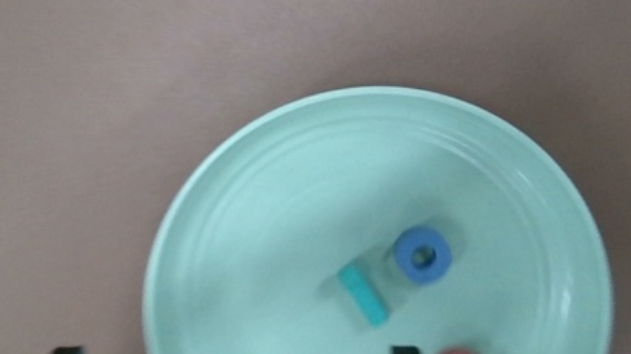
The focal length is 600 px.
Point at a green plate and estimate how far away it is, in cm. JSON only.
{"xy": [242, 274], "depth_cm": 27.4}
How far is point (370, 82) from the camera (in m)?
0.268
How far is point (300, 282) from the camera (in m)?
0.274
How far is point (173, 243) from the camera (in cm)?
25.9
